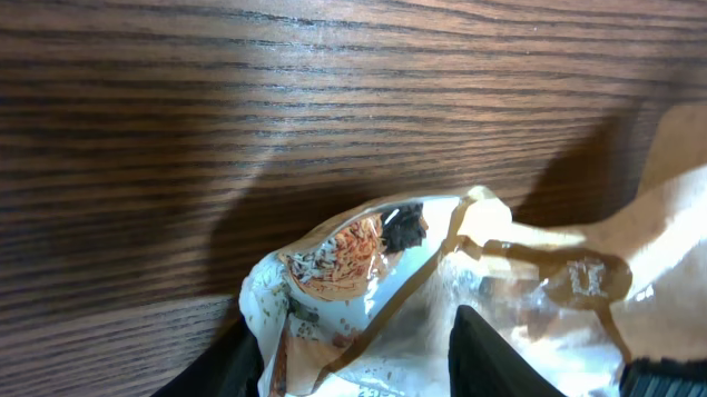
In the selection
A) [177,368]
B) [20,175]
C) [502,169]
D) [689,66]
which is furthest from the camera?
[689,66]

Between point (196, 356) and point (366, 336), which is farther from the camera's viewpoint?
point (196, 356)

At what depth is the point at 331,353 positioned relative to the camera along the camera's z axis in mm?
82

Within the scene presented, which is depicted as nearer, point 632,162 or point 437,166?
point 437,166

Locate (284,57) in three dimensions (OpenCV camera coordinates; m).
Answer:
(-0.017, -0.036, 0.091)

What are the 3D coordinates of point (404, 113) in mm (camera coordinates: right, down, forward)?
(15, -25, 108)

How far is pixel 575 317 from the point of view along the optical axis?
11.2cm

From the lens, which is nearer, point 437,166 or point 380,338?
point 380,338

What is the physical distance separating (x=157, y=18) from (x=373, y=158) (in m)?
0.064

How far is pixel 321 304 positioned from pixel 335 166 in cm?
4.1

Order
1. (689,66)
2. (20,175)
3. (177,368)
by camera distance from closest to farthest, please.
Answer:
(20,175), (177,368), (689,66)

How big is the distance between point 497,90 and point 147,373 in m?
0.137

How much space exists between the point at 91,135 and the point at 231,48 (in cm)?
3.7

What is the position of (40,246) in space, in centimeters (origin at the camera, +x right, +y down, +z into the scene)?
(-7.4, 1.1, 8.4)

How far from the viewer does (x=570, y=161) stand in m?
0.140

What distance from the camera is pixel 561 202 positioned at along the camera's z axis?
0.476 ft

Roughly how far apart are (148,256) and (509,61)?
121mm

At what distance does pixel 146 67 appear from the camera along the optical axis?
0.081m

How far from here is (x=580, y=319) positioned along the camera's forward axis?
0.366 ft

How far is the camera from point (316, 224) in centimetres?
10.9

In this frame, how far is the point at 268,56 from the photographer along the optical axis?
9.0cm

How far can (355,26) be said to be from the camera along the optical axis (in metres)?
0.095

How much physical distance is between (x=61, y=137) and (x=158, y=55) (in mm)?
28
